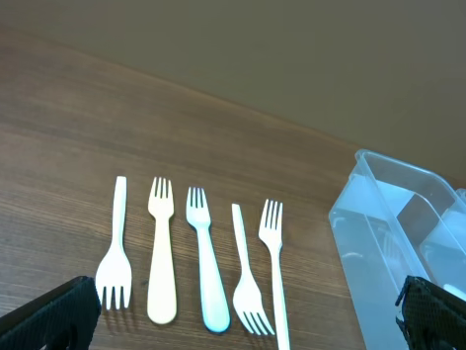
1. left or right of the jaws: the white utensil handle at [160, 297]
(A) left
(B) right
A
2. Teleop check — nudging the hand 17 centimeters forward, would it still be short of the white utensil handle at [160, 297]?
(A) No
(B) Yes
A
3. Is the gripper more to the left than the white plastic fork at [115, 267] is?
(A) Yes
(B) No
B
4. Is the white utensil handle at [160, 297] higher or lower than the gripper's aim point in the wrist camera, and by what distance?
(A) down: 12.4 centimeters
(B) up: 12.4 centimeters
A
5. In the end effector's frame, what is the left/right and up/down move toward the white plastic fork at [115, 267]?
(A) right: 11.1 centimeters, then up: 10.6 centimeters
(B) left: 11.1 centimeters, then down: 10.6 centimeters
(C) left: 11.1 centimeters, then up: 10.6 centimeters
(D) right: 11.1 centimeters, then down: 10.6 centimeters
B
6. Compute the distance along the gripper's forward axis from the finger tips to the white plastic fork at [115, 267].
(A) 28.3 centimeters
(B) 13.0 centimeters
B
